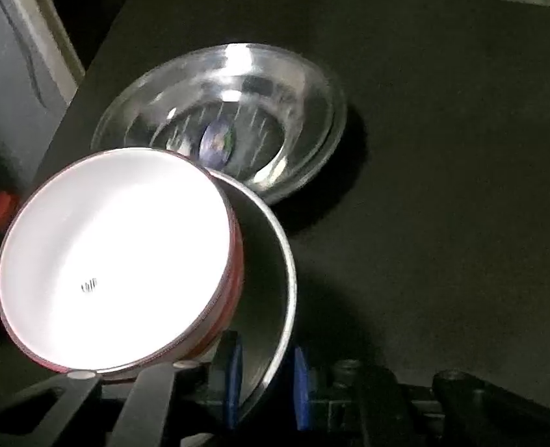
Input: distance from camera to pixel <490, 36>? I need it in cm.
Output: Roughly 37.5 centimeters
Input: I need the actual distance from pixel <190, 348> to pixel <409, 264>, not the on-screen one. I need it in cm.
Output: Roughly 15.4 centimeters
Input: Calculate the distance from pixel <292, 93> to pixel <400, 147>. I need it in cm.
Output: Roughly 8.2 centimeters
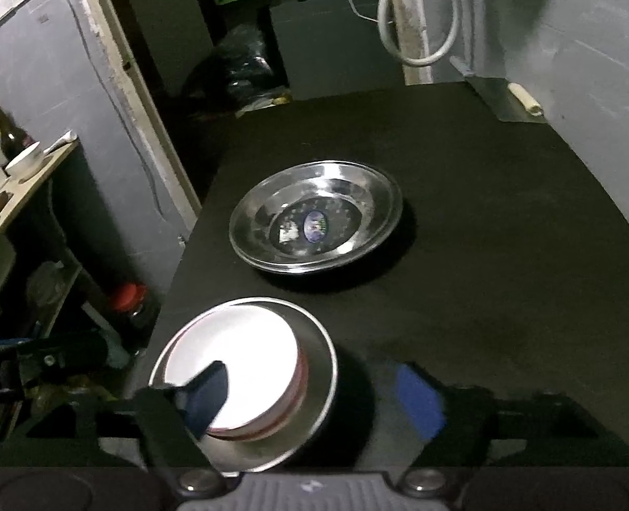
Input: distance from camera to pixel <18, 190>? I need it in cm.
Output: Roughly 81.4 centimeters
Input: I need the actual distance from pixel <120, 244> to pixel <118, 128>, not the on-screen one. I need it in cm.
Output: Roughly 46.8 centimeters
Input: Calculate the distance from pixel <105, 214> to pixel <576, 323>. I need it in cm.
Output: Roughly 132.2 centimeters
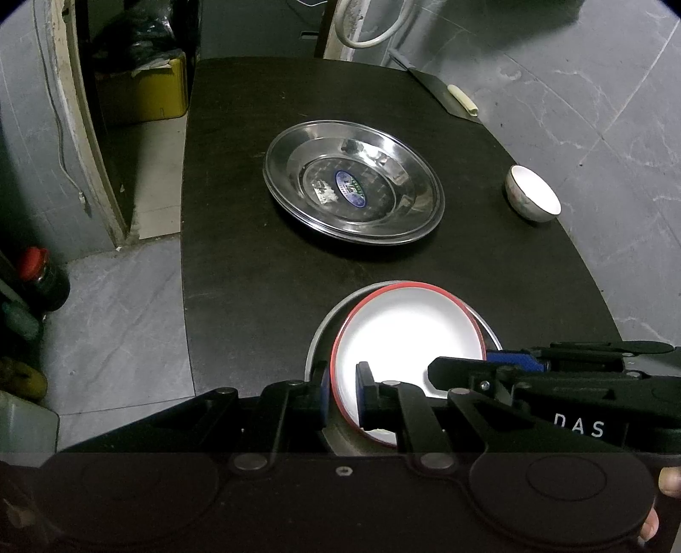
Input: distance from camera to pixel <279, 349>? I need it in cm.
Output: Roughly 20.8 centimeters
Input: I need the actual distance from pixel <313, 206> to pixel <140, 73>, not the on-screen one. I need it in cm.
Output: Roughly 164.0 centimeters
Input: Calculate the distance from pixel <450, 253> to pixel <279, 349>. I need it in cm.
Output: Roughly 18.5 centimeters
